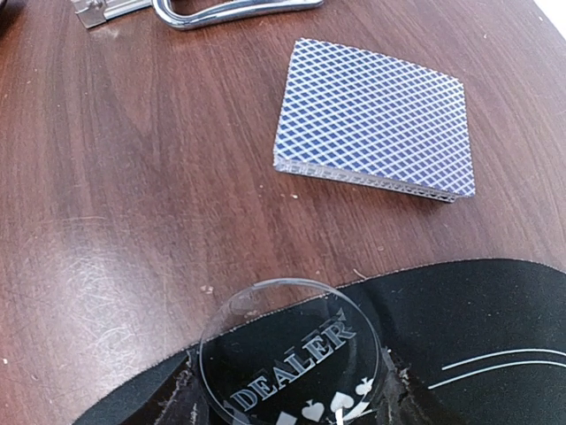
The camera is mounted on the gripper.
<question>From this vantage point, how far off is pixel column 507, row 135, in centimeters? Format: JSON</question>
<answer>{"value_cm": 14.2}</answer>
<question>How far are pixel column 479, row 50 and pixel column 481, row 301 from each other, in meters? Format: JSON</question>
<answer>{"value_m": 0.170}</answer>
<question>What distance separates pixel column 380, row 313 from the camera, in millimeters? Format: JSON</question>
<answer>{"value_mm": 108}</answer>
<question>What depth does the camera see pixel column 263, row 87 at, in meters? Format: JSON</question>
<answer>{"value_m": 0.132}</answer>
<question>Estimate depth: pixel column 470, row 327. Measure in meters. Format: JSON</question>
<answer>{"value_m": 0.109}</answer>
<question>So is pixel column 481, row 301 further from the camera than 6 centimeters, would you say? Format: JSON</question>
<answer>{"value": true}</answer>
